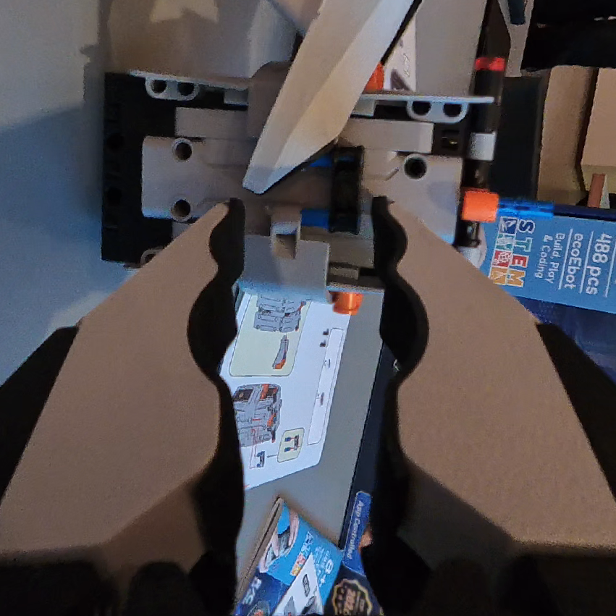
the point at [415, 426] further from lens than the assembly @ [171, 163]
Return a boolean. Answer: false
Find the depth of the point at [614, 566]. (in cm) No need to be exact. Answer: 6 centimeters
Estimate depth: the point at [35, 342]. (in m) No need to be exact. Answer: 0.18 meters
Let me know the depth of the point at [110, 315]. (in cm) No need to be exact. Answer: 10 centimeters
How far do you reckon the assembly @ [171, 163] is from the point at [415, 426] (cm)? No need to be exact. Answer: 11 centimeters
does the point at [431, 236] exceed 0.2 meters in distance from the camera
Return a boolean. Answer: false
